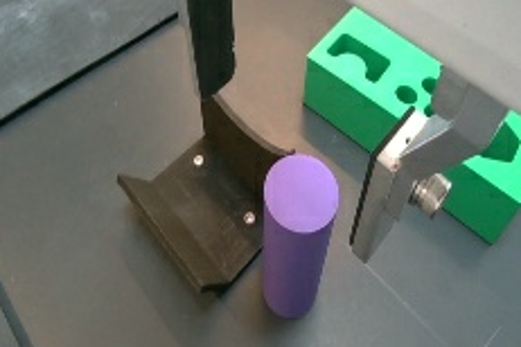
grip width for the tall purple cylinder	4 centimetres.
